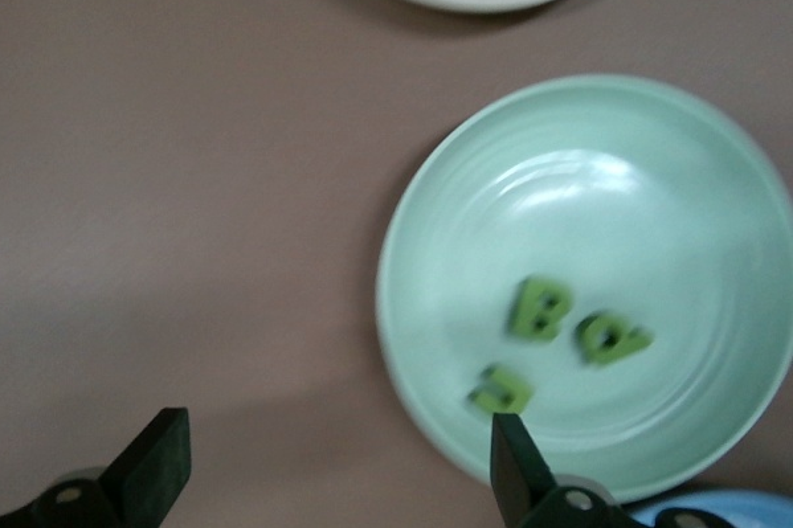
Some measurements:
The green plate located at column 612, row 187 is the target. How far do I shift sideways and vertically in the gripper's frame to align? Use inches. Right 5.1 in, up 3.2 in
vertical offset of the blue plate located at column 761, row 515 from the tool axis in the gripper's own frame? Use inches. Down 3.2 in
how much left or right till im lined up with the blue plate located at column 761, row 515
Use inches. Right 8.0 in
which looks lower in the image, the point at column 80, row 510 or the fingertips The point at column 80, row 510
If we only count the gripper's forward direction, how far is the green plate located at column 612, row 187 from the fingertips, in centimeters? Approximately 9.8 cm
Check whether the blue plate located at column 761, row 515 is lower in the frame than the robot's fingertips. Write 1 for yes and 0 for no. 1
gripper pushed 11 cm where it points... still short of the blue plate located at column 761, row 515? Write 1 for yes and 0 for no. 0
